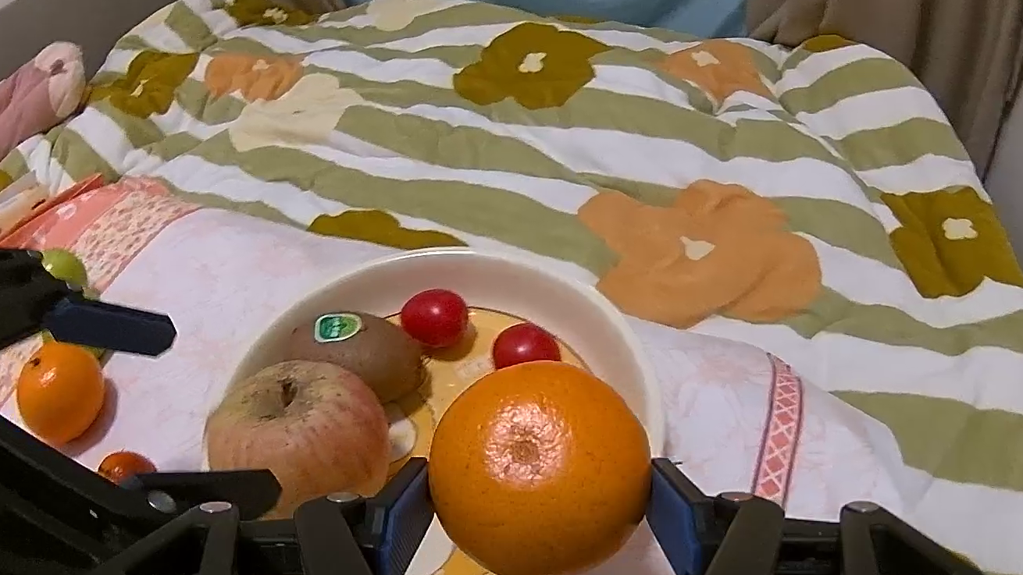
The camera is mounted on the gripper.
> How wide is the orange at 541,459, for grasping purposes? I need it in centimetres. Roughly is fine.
Looks like 5 centimetres.
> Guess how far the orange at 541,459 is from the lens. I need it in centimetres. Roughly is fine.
Looks like 12 centimetres.
